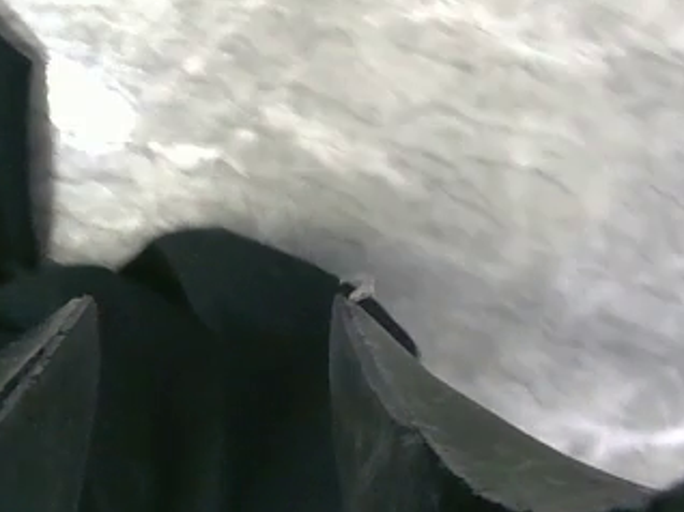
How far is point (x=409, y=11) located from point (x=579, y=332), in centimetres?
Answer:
9 centimeters
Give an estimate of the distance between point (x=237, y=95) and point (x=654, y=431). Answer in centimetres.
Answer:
13 centimeters
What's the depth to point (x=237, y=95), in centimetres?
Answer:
20 centimeters
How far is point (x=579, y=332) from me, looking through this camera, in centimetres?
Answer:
21 centimeters
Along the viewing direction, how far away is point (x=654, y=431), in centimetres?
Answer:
22 centimeters
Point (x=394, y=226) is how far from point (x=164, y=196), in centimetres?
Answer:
6 centimeters
